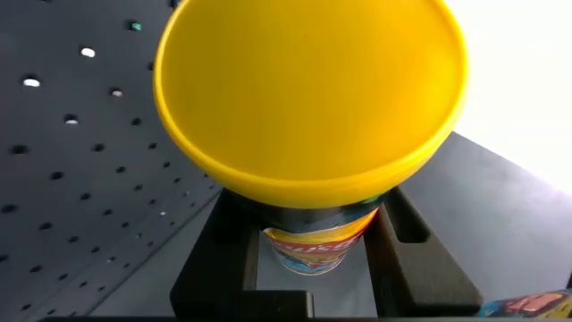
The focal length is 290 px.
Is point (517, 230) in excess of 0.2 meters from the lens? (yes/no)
Yes.
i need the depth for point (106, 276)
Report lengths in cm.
~25.5 centimeters.
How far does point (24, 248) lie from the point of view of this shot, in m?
~0.186 meters.
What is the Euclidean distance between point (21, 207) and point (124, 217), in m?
~0.072 meters.
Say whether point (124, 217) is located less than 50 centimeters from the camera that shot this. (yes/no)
Yes.
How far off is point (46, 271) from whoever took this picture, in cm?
~20.7 centimeters.
